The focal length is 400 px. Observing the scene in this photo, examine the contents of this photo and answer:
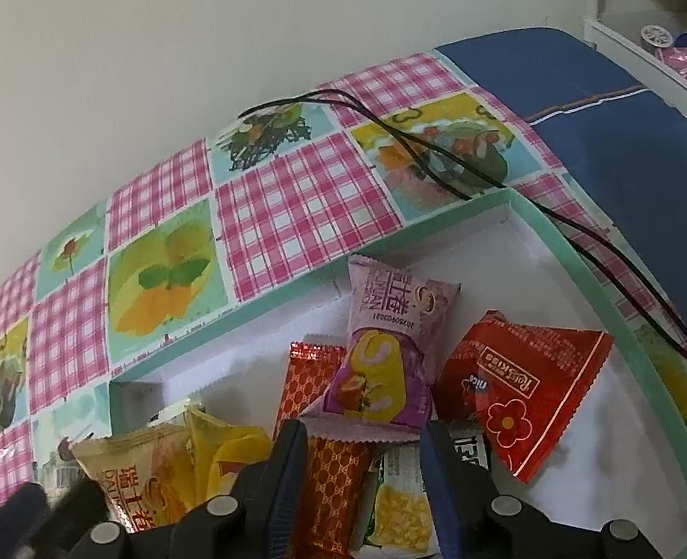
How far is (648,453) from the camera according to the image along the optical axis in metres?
0.15

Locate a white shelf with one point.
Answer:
(678, 55)

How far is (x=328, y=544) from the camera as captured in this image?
0.16 m

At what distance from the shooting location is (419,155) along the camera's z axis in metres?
0.28

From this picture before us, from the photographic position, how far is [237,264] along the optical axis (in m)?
0.28

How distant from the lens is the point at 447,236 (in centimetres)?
23.5

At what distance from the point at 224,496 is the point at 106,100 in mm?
396

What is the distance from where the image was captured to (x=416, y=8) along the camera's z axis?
0.35m

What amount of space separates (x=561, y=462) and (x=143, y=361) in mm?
248

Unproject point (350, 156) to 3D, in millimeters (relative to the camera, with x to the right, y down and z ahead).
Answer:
(5, -97, 303)

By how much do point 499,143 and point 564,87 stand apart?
0.12m

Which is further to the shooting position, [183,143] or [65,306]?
[183,143]

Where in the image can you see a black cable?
(417, 153)

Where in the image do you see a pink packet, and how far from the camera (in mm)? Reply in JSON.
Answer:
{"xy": [391, 335], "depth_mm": 171}

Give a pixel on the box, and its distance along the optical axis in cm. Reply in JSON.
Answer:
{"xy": [613, 309], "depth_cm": 17.0}

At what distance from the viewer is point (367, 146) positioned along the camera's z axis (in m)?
0.30

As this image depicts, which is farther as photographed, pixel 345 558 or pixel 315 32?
pixel 315 32

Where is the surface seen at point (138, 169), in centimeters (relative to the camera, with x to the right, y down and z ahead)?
(-22.0, -12.3, 38.2)

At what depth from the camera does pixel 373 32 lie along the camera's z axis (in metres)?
0.36

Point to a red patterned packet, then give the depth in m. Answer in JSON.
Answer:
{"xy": [333, 492], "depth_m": 0.175}

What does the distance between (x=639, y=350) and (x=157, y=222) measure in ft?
1.20

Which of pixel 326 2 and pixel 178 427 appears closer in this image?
pixel 178 427
